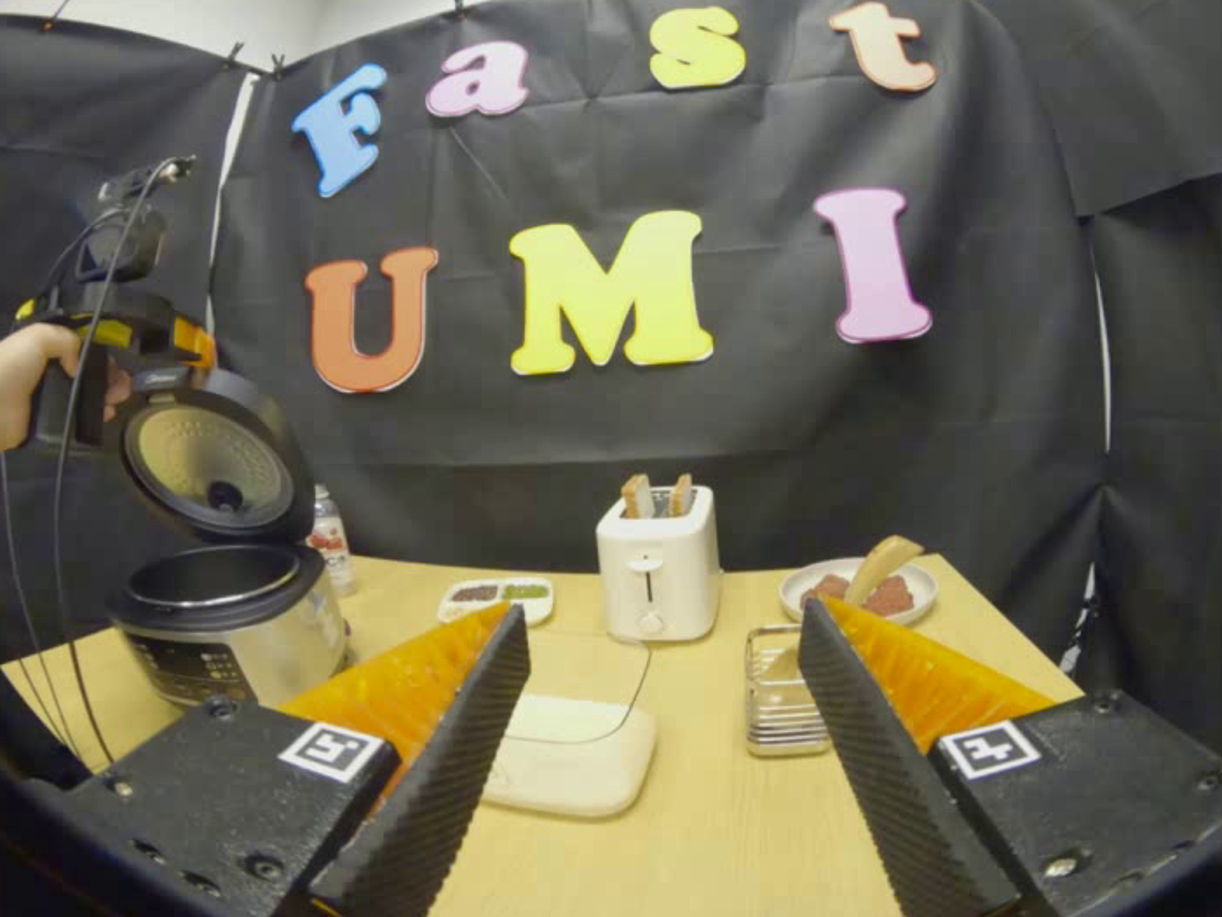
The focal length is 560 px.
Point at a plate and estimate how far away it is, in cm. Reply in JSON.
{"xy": [799, 583], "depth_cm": 69.3}
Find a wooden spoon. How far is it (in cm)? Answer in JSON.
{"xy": [900, 548], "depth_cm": 38.5}
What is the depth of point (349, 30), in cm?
96.2
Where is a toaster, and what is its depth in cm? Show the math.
Pixel: (659, 574)
Endpoints: (599, 570), (717, 559)
Apparent size = √((717 − 599)² + (570 − 559)²) = 119 px
Real size ≈ 13.2 cm
Distance = focal length × real size ÷ apparent size = 560 × 13.2 ÷ 119 = 62.1 cm
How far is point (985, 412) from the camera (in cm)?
84.9
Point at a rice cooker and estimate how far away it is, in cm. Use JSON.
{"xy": [225, 612], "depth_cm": 34.9}
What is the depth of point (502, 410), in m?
0.963
